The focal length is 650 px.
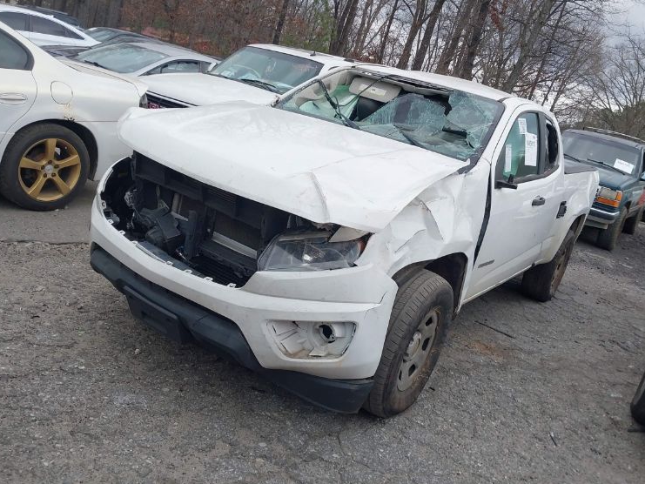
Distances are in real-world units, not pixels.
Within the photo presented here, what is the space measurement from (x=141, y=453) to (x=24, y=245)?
2.68m

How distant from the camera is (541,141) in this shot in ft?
16.6

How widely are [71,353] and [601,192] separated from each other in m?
8.89

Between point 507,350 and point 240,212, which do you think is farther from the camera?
point 507,350

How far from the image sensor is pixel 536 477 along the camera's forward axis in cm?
340

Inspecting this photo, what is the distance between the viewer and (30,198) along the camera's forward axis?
5.56 m

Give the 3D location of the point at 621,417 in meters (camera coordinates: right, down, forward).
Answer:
(2.01, 1.18, 4.35)

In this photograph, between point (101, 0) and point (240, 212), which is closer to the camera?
point (240, 212)

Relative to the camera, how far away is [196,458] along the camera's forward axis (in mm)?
2944

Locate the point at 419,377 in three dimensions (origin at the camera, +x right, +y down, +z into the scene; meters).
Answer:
(0.55, 0.77, 3.69)

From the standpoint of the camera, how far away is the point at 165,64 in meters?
9.64

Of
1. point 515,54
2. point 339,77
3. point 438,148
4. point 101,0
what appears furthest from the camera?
point 101,0

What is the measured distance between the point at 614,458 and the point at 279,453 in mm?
2048

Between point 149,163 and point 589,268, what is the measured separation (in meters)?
7.15

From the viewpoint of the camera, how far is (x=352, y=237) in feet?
9.83

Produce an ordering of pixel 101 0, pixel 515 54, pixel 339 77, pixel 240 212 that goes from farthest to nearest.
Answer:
pixel 101 0 → pixel 515 54 → pixel 339 77 → pixel 240 212

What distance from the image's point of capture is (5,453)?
273 cm

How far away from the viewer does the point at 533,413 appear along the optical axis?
161 inches

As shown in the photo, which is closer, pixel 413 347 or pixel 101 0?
pixel 413 347

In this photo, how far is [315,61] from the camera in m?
8.63

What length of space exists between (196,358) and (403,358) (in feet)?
4.11

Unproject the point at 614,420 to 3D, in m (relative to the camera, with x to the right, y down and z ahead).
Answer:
(1.93, 1.18, 4.27)

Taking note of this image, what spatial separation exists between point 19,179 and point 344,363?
3710 mm
